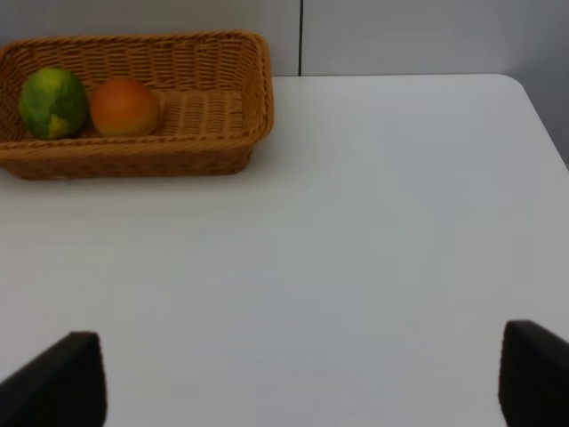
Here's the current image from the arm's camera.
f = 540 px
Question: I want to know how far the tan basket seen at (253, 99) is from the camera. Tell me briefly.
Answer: Around 57.5 centimeters.

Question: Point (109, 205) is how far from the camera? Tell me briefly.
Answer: Estimated at 51.7 centimeters.

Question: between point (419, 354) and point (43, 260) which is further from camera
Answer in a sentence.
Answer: That's point (43, 260).

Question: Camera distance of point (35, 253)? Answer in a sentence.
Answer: Its depth is about 47.6 centimeters.

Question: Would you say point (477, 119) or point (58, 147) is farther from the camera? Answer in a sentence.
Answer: Point (477, 119) lies farther out.

